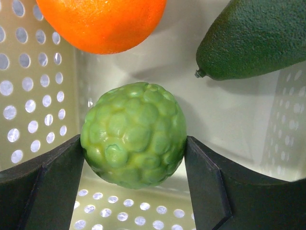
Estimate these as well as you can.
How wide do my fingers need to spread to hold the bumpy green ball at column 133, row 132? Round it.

7cm

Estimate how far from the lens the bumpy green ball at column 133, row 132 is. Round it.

11cm

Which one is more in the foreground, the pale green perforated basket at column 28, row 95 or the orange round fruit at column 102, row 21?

The orange round fruit

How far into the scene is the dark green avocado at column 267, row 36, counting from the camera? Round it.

10cm

